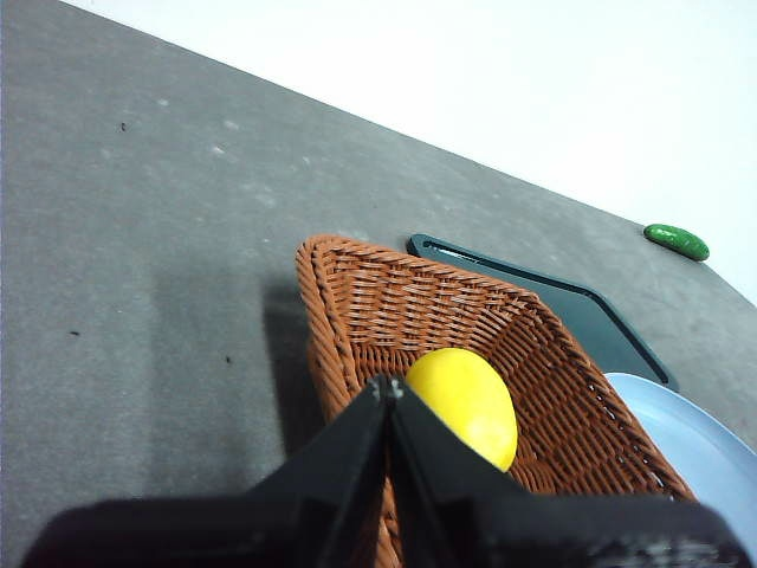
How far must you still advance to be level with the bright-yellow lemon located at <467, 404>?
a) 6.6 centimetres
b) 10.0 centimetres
b

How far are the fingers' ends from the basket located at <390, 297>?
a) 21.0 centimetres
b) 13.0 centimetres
a

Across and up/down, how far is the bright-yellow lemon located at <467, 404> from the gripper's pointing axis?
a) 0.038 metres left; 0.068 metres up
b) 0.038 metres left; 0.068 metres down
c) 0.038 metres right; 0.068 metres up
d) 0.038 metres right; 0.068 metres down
d

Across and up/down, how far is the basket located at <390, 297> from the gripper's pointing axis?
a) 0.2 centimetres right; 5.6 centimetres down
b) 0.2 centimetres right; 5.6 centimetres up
a

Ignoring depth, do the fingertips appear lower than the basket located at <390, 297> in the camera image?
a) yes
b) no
a

